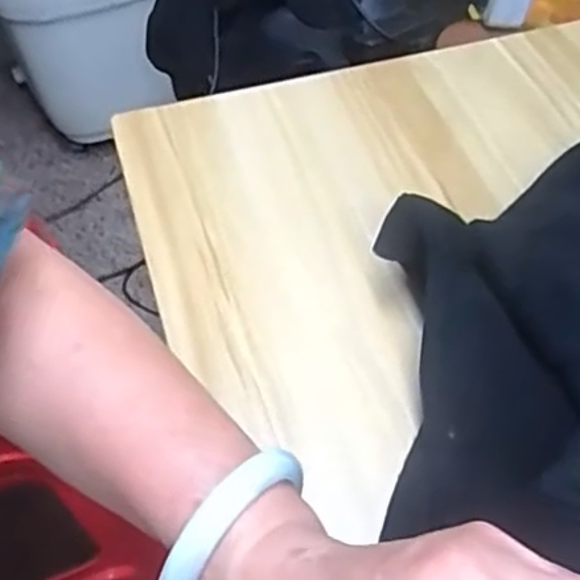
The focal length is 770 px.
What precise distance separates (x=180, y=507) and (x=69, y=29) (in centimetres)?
120.9

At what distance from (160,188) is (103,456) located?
0.28 m

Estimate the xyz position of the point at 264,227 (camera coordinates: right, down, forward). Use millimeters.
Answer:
(-16, -39, 497)

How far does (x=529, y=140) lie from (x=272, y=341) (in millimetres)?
247

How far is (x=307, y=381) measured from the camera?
0.42 meters

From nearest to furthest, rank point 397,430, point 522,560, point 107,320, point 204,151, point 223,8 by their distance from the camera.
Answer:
point 522,560 → point 107,320 → point 397,430 → point 204,151 → point 223,8

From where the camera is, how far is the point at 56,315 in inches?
11.80

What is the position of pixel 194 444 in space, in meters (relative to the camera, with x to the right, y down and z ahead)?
(-0.032, 0.053, 0.262)

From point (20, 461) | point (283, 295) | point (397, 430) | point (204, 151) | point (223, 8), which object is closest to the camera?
point (397, 430)

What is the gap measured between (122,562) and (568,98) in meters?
0.67

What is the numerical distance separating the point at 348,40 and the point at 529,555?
0.62 meters

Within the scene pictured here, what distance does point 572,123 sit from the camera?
55.0 centimetres

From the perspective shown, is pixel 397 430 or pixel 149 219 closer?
pixel 397 430

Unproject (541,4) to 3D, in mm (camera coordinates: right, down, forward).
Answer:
(258, -292, 787)

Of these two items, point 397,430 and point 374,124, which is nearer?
point 397,430

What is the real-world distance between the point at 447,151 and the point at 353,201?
8.6 centimetres

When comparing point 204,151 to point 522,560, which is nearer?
point 522,560

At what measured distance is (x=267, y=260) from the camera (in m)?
0.48

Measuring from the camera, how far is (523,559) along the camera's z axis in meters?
0.20

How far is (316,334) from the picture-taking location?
1.449 ft

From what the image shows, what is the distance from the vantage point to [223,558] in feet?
0.77

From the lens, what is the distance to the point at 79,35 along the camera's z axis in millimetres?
1302

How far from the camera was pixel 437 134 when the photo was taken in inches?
21.68
